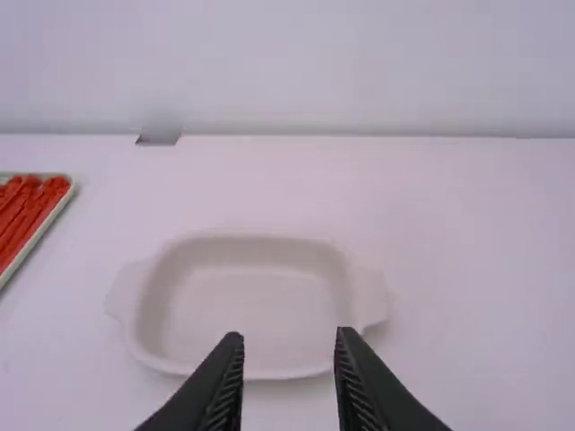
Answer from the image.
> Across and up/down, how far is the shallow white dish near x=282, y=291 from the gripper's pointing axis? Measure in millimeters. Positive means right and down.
-8, 143
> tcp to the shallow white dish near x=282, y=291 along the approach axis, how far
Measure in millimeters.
213
